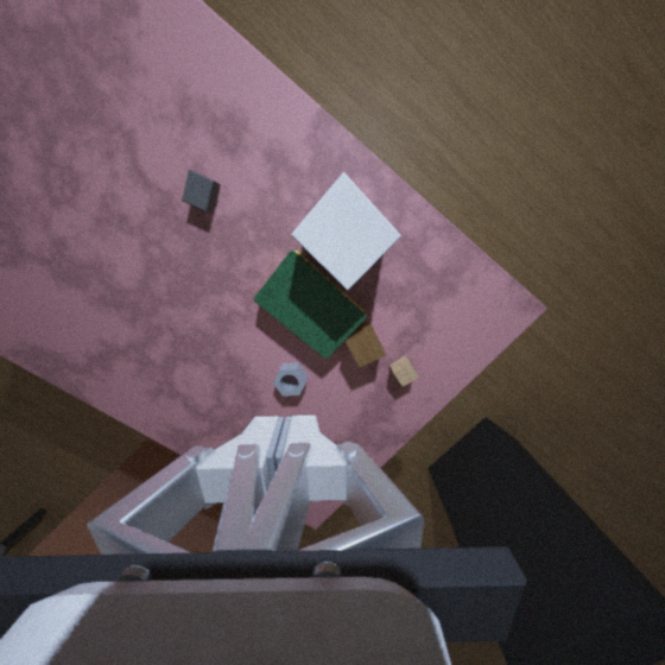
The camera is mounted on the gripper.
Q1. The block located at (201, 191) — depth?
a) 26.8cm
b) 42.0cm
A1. a

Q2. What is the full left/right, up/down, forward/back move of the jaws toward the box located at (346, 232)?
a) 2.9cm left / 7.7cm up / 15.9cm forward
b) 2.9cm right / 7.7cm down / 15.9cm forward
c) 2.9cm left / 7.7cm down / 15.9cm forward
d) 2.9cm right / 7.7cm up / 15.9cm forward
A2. d

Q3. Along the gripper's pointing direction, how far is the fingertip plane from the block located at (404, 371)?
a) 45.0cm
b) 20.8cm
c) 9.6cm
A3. b

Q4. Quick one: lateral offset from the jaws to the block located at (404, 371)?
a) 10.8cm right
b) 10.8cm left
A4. a

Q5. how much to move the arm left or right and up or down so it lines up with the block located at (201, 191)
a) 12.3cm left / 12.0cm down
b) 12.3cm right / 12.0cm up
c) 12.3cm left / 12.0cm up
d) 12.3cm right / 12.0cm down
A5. c

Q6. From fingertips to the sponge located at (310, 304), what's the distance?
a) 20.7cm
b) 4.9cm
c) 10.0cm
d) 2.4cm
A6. a

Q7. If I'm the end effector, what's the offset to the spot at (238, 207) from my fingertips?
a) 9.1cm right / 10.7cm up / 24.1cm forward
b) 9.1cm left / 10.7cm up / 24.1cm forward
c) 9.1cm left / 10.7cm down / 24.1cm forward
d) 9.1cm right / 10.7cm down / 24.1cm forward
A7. b

